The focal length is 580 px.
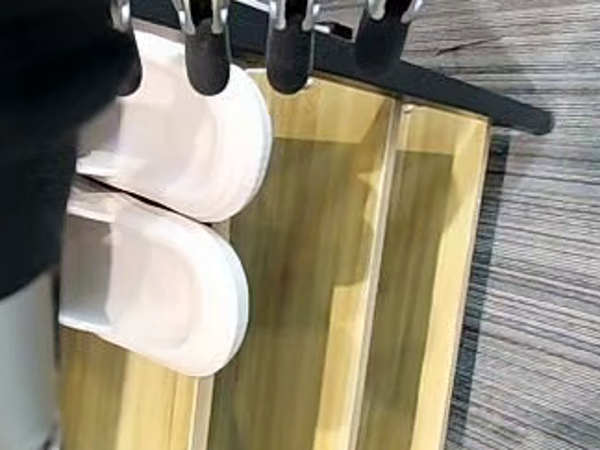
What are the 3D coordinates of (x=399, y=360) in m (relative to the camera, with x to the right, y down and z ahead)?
(0.102, 0.144, 0.659)

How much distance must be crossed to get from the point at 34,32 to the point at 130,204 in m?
0.30

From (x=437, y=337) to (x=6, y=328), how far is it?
620 millimetres

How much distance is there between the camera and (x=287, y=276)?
20.35 inches

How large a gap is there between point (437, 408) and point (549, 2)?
44.1 cm

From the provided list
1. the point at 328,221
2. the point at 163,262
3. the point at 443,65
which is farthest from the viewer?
the point at 443,65

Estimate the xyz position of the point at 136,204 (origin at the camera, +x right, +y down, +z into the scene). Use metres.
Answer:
(-0.099, -0.012, 0.337)

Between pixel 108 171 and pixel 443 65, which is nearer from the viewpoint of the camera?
pixel 108 171

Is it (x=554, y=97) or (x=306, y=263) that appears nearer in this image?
(x=306, y=263)

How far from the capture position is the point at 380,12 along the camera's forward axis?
0.523 feet

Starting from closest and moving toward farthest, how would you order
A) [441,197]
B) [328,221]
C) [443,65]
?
[328,221] → [441,197] → [443,65]

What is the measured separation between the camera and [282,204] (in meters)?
0.52

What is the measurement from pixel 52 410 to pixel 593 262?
66.2cm

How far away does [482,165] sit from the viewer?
24.20 inches

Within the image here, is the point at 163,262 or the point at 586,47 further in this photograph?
the point at 586,47

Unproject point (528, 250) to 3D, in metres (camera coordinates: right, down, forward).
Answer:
(0.238, 0.026, 0.684)

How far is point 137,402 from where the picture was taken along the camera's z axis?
1.255 ft

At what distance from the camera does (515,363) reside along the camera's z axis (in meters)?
0.69

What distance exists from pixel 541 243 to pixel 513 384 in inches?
6.13

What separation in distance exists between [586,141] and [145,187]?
19.49 inches

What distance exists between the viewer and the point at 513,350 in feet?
2.27

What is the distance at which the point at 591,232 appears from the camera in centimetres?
64.9

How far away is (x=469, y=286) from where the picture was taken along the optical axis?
717 mm
